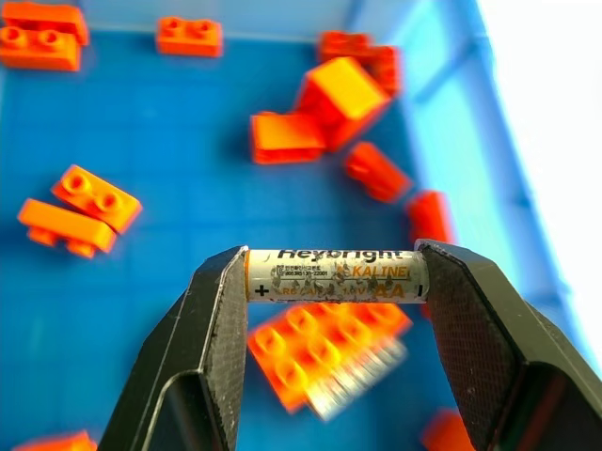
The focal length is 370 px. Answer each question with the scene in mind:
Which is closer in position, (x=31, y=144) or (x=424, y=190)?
(x=31, y=144)

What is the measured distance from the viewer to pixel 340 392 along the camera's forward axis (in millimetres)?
148

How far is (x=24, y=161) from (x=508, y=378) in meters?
0.184

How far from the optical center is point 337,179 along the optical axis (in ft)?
0.609

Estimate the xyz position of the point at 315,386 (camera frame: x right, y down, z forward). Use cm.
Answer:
(0.7, 6.2, 14.3)

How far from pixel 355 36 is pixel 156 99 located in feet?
0.372

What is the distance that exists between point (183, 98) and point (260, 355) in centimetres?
12.5

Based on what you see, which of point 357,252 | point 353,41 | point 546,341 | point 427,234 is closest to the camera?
point 546,341

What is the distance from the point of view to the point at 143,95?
176 mm

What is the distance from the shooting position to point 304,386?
137 mm

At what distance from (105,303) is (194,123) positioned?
8.9 centimetres

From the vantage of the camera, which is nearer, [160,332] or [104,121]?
[160,332]

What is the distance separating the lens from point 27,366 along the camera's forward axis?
0.440 ft

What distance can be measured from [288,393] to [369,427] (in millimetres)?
43

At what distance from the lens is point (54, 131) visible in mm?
162

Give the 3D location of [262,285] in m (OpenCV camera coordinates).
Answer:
(-0.009, 0.016, 0.098)

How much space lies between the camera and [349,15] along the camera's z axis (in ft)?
0.647

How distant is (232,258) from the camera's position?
90mm

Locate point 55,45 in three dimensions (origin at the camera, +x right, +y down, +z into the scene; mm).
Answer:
(-105, -79, 161)

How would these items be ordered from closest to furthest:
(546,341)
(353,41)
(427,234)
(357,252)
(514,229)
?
(546,341) < (357,252) < (514,229) < (427,234) < (353,41)

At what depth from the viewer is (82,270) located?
147 mm

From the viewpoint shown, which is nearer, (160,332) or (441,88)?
(160,332)
